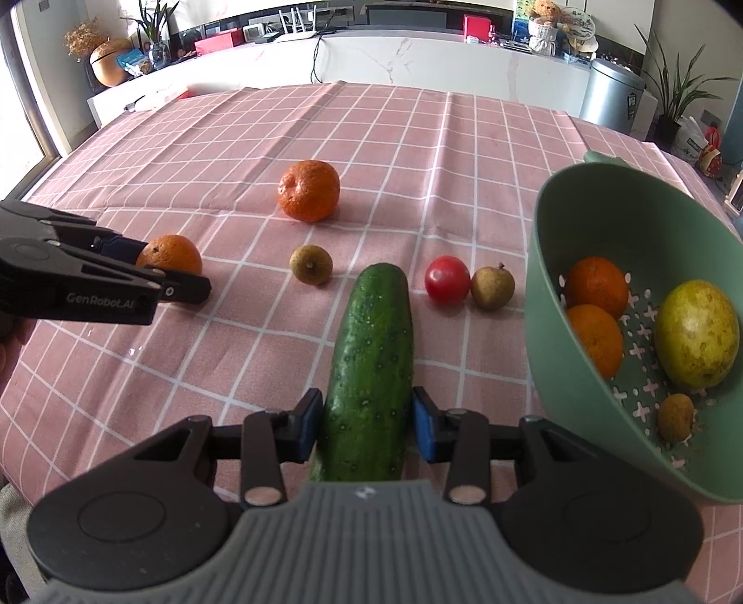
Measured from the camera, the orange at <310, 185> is 22.6 cm away.
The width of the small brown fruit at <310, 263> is 2.6 cm.
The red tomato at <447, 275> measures 2.6 cm across.
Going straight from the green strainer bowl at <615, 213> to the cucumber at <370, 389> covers 18.6 cm.
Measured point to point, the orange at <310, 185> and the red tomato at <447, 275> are 11.2 cm apart.
